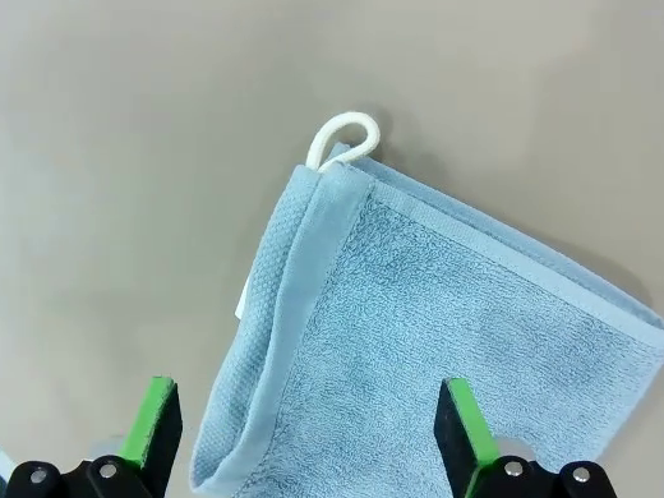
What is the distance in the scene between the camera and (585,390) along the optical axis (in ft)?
0.566

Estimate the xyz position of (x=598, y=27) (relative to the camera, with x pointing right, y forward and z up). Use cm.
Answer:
(10.7, 14.8, 8.8)

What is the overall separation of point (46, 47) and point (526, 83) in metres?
0.273

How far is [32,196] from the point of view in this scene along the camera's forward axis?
0.861 ft

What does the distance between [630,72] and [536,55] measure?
40 millimetres

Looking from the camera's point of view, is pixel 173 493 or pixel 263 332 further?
pixel 173 493

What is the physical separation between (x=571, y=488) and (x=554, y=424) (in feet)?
0.388

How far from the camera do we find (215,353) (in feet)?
0.785

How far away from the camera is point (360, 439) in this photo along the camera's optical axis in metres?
0.213

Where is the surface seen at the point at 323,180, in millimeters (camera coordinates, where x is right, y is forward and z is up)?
(-3, 182, 27)

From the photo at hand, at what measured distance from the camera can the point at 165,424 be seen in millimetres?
109

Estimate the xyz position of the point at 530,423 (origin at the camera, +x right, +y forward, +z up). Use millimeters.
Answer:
(90, 185, -78)

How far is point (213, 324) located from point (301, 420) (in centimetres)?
6.7

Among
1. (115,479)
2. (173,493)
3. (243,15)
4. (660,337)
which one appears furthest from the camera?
(173,493)

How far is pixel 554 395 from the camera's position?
17.8cm

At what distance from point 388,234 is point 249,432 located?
0.119 metres

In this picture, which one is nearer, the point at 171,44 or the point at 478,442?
the point at 478,442

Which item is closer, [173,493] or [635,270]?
[635,270]

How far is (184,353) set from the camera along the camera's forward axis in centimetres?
24.6

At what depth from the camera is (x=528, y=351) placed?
0.179m

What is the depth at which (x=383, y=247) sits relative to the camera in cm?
18.8

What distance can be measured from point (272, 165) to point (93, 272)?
0.458 ft

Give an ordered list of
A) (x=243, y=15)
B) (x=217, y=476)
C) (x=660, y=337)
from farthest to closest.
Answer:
(x=217, y=476) > (x=243, y=15) > (x=660, y=337)
